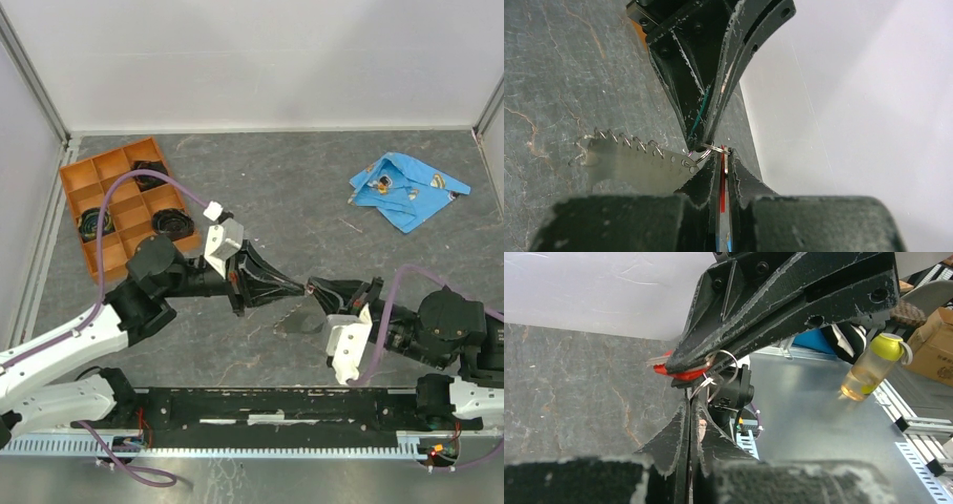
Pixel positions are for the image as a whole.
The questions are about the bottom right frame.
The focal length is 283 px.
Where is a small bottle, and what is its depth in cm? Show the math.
Position in the image: (869, 369)
Endpoints: (841, 390), (903, 341)
Apparent span = √((903 − 841)² + (390 − 341)²) = 79 px
Actual span ≈ 18.2 cm
Depth = focal length × actual span ÷ apparent span = 283 × 18.2 ÷ 79 = 65.2 cm
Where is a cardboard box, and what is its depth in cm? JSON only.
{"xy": [939, 346], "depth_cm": 222.8}
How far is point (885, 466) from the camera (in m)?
0.566
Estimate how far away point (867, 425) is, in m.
0.651
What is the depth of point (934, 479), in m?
0.566
